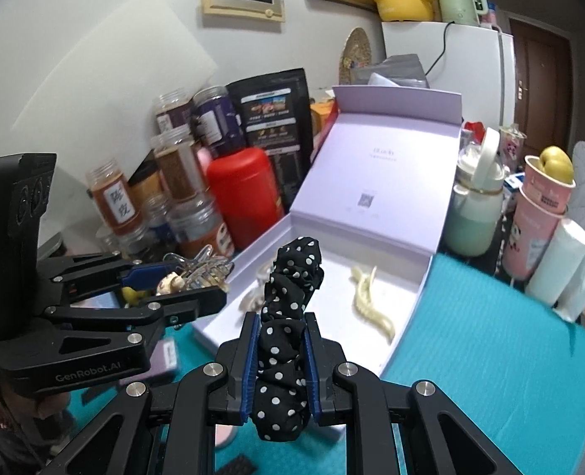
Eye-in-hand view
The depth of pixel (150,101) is 35 cm.
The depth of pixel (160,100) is 33 cm.
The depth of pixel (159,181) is 41 cm.
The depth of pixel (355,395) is 6 cm.
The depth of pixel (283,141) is 42 cm.
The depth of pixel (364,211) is 34 cm.
